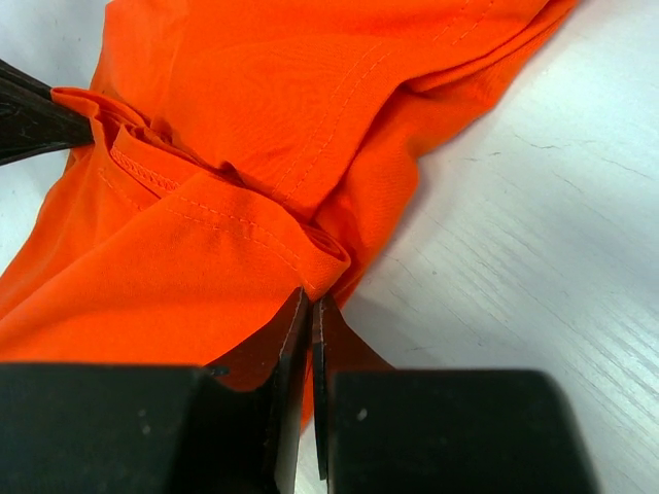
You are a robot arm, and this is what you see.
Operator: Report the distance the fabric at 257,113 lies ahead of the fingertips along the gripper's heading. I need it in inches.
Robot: 1.9 in
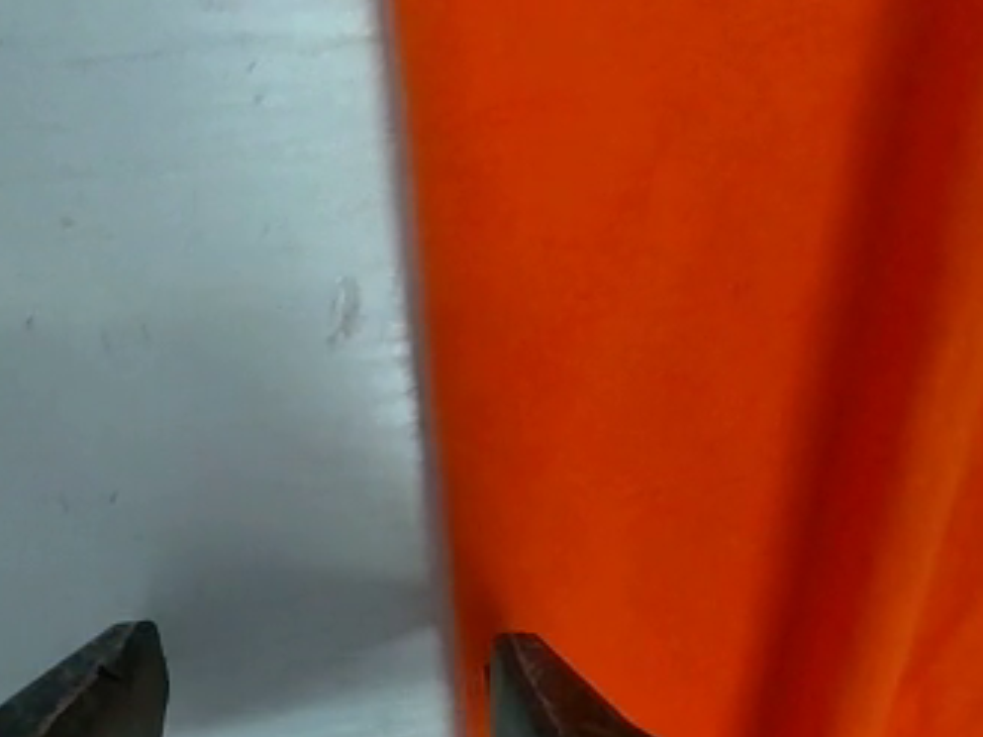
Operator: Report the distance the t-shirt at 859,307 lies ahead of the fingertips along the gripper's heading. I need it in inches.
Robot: 1.6 in
